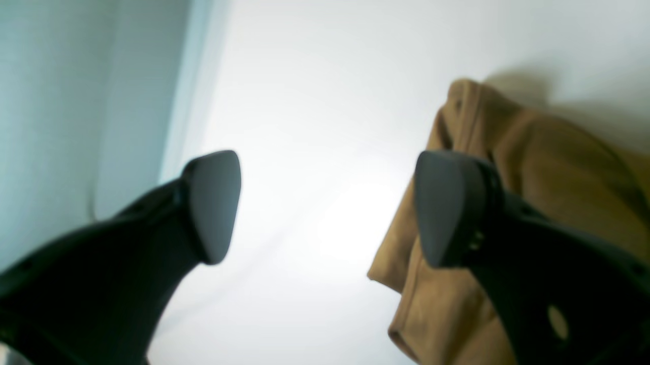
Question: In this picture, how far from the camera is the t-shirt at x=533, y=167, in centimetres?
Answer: 16.8

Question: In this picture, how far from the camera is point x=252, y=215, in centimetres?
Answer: 36.3

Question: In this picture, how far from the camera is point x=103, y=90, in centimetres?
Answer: 43.6

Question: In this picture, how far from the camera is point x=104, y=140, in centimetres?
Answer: 46.6

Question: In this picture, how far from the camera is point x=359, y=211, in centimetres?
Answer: 26.3

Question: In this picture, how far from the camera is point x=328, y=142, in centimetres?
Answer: 28.8

